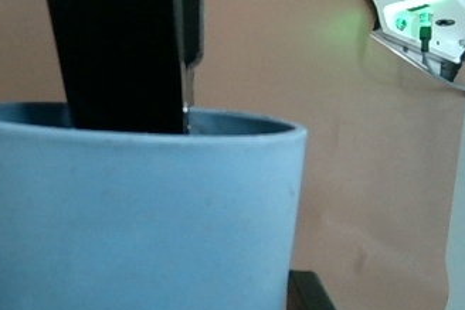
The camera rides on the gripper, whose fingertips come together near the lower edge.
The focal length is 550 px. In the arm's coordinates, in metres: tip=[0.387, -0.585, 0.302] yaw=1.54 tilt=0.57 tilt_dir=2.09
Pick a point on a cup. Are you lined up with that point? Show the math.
Cup: pixel (126, 276)
Spot straight below the gripper: (128, 304)
Offset right in the image ≈ -0.027 m
Offset up in the image ≈ 0.015 m
Image right, in the arm's axes = (cos(yaw), sin(yaw)) = (cos(1.54), sin(1.54)) = (0.031, 1.000)
Image up, in the arm's axes = (-sin(yaw), cos(yaw)) = (-1.000, 0.031)
Move = offset right × image right + offset up × image up = -0.027 × (0.031, 1.000) + 0.015 × (-1.000, 0.031) = (-0.016, -0.027) m
Goal = tip + move = (0.387, -0.585) + (-0.016, -0.027) = (0.371, -0.612) m
Distance to move = √((-0.016)² + (-0.027)²) = 0.031 m
Lined up (within 0.02 m)? 0.031 ≥ 0.02, so no
